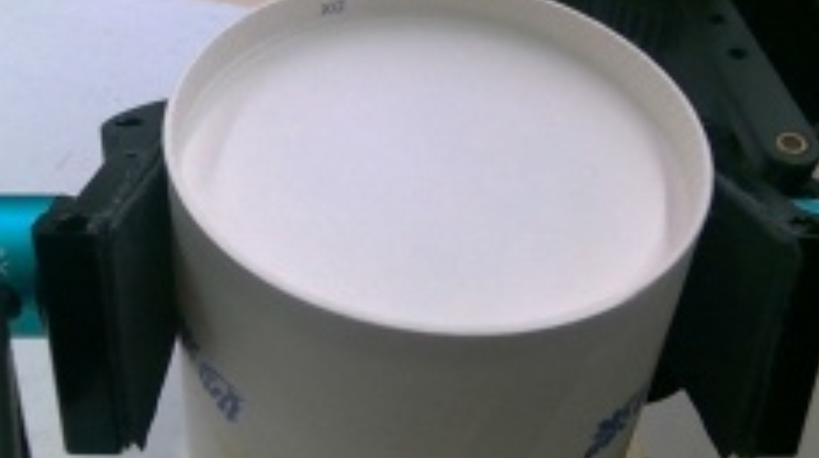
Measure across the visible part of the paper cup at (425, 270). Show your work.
Real span ~ 5.1 cm
Edge pixels: (180, 270), (684, 270)
Apparent span = 684 - 180 = 504 px
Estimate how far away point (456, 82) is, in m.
0.096
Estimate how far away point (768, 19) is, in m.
0.157
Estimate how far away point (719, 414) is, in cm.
8.4
